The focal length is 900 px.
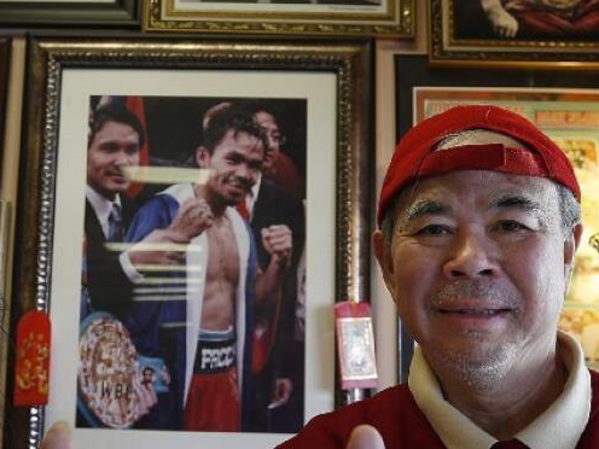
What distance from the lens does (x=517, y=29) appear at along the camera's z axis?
2.63 metres

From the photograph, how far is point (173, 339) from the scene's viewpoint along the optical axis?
2.40m

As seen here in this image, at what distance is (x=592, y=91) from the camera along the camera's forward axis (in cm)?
262

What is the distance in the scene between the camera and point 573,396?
110 cm

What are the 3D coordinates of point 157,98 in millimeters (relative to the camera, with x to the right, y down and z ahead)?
(-403, -356, 2544)

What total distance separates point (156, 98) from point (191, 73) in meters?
0.12

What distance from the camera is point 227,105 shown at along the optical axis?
8.35 ft

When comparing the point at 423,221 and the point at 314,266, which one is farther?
the point at 314,266

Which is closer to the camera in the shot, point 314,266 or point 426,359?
point 426,359

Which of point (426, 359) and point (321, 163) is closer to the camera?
point (426, 359)

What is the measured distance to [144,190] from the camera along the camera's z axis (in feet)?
8.15

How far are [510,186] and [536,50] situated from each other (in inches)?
62.2

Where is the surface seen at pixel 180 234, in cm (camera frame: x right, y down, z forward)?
(-33, 3, 246)

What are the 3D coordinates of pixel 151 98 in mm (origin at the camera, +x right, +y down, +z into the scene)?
(-419, -356, 2541)

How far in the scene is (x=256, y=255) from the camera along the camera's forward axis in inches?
96.6

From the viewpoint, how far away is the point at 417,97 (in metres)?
2.59

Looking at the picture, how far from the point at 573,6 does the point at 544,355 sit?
1745 mm

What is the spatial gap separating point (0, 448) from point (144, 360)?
0.45 meters

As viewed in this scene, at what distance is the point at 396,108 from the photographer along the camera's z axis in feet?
8.48

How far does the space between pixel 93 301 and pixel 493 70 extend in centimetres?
129

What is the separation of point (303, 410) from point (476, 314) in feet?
4.41
